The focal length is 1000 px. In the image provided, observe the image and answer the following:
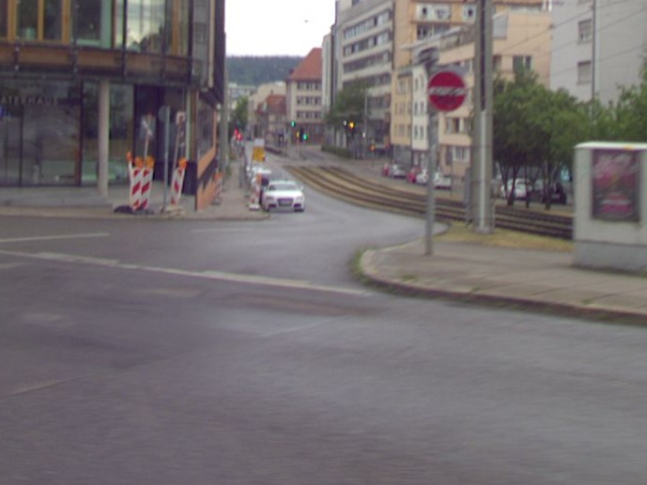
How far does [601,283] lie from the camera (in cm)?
1076

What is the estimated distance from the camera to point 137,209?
89.2 feet

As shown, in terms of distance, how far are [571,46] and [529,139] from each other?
23.5 m

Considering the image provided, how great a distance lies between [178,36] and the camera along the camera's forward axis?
102 ft

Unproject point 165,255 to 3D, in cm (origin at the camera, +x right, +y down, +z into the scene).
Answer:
(-229, 16, 1449)

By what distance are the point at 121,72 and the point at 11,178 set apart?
7.98 meters

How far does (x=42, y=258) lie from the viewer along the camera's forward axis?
13.4 meters

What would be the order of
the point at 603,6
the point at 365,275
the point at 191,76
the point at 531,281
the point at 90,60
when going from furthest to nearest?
the point at 603,6, the point at 191,76, the point at 90,60, the point at 365,275, the point at 531,281

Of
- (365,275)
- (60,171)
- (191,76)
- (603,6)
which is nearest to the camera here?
(365,275)

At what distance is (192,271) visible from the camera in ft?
40.0

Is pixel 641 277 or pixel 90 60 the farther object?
pixel 90 60

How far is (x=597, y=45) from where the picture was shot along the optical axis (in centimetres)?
6673

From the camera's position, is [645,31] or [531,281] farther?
[645,31]

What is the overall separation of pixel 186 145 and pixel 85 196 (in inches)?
134

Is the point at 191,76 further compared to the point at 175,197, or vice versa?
the point at 191,76

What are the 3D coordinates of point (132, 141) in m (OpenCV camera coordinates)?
(-6.17, -3.14, 31.88)

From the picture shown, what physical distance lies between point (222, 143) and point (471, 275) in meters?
65.0

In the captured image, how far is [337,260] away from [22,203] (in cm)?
1582

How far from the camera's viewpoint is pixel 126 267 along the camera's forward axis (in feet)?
40.8

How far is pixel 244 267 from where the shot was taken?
1279cm

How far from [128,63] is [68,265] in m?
17.8

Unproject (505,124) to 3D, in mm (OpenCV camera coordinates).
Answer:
(9692, -6192, 53949)

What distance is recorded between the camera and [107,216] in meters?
27.2
